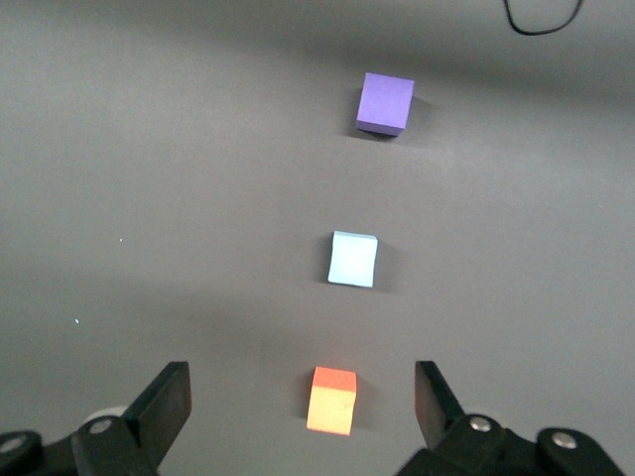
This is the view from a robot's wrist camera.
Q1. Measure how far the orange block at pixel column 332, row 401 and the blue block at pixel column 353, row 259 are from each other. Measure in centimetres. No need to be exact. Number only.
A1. 20

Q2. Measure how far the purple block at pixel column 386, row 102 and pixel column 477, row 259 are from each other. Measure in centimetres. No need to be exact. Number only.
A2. 25

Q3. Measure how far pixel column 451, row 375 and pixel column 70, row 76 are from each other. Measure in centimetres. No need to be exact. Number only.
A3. 71

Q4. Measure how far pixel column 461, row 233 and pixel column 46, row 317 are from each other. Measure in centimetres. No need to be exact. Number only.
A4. 65

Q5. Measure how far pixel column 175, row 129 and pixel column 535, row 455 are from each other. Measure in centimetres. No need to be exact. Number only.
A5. 57

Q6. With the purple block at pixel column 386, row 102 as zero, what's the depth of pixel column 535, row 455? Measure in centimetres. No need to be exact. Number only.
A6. -38

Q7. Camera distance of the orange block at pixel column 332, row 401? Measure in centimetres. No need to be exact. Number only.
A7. 52

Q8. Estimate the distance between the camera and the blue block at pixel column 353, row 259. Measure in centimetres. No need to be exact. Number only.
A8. 52

